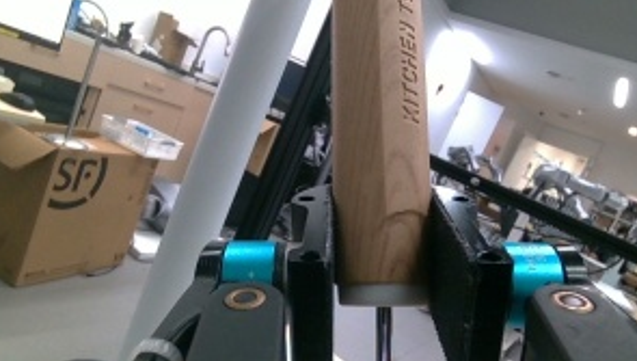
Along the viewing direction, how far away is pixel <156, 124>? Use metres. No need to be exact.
2.9 m.
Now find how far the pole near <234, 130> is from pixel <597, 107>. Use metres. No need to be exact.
5.8 m.
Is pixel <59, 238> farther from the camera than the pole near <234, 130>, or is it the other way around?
Pixel <59, 238>.
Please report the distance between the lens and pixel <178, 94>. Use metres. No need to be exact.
3.0 m.
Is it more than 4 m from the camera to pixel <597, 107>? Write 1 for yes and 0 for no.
1
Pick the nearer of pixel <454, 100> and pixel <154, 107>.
Pixel <154, 107>.
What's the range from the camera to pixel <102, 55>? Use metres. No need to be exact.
2.5 m.
